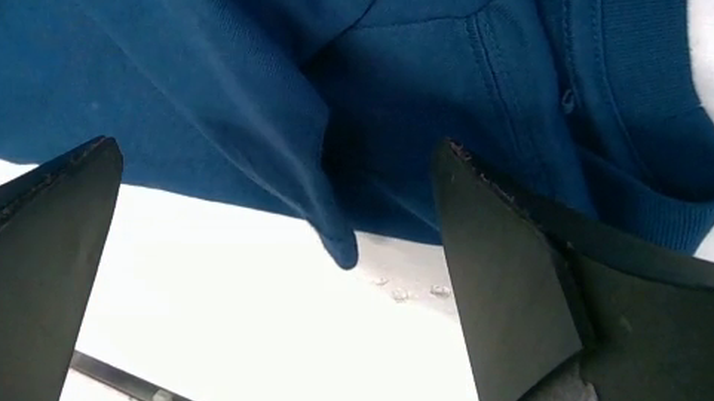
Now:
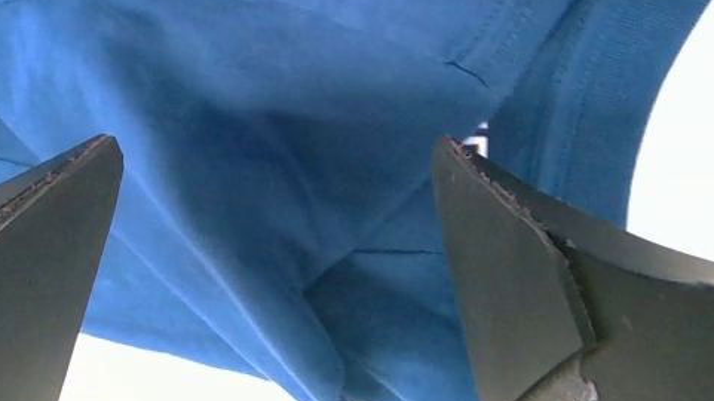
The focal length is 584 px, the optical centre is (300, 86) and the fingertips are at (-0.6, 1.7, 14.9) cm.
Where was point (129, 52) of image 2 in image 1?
out of view
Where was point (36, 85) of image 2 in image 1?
out of view
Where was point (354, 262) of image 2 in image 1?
[356, 41]
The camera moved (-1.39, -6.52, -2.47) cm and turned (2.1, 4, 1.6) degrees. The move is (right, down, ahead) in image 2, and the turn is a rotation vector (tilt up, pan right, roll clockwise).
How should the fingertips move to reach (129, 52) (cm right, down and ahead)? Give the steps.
Same point in image 1: out of view, so can't triangulate
Depth ≈ 18.4 cm
Right of the camera = (x - centre x) × depth / focal length = (129 - 300) × 18.4 / 584 = -5.4 cm
Down from the camera = (y - centre y) × depth / focal length = (52 - 86) × 18.4 / 584 = -1.1 cm
From the fingertips = (right, down, depth) - fingertips = (-5.4, -1.1, 18.4) - (-0.6, 1.7, 14.9) = (-4.8, -2.8, 3.5) cm
Is that point where the fingertips would close? no
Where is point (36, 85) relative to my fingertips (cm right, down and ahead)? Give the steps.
Same point in image 1: out of view, so can't triangulate
Depth ≈ 19.3 cm
Right of the camera = (x - centre x) × depth / focal length = (36 - 300) × 19.3 / 584 = -8.7 cm
Down from the camera = (y - centre y) × depth / focal length = (85 - 86) × 19.3 / 584 = 0.0 cm
From the fingertips = (right, down, depth) - fingertips = (-8.7, 0.0, 19.3) - (-0.6, 1.7, 14.9) = (-8.1, -1.7, 4.4) cm
Is that point where the fingertips would close? no
